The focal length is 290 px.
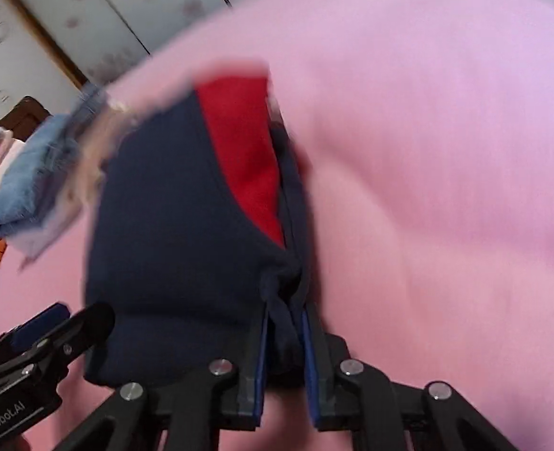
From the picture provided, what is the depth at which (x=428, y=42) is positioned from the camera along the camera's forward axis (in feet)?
0.705

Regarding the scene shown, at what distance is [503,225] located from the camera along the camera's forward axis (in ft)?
0.355

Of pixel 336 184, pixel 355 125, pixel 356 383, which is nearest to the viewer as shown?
pixel 356 383

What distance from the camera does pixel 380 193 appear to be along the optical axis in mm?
153

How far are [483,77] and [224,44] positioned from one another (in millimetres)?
540

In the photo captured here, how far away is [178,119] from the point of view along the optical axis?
0.148m

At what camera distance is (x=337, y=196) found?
166 mm

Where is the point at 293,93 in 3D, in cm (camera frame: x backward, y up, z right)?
(-26.0, 12.6, 1.6)

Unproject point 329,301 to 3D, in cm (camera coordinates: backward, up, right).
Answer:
(-13.0, -3.5, 2.4)

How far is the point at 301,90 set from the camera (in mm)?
256

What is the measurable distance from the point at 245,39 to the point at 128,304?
1.756 feet

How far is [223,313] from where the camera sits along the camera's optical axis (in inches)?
4.67

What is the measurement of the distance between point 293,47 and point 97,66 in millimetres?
2309

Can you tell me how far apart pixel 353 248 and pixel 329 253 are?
0.042 feet

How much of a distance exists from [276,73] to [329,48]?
2.79 inches

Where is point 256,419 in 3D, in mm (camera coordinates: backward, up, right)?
(-62, -49, -5)

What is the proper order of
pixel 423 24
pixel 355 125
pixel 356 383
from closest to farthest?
1. pixel 356 383
2. pixel 355 125
3. pixel 423 24

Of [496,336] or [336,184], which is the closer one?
[496,336]

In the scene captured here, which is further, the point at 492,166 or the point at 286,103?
the point at 286,103

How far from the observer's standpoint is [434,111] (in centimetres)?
16.5

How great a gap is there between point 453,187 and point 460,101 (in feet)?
0.256

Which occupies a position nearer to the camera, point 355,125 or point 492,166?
point 492,166

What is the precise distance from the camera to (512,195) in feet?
0.367
